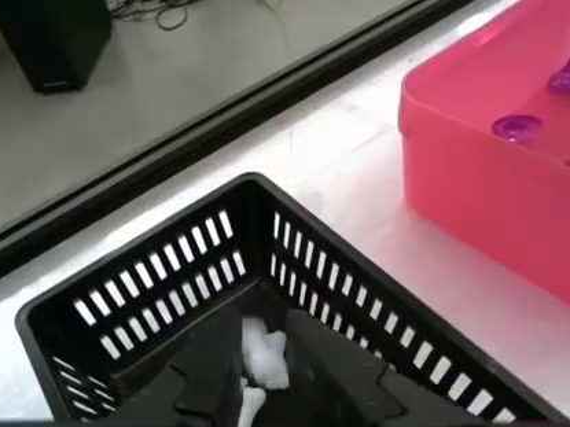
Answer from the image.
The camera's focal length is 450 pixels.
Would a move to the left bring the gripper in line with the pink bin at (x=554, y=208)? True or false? False.
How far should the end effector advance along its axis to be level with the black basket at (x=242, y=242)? Depth-wise, along the approach, the black basket lies in front of the fingers by 94 mm.
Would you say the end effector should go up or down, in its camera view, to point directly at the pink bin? Pointing the TCP at the pink bin means moving it in the image up.
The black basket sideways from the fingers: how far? Compared with the fingertips, the black basket sits off to the side by 2 mm left.
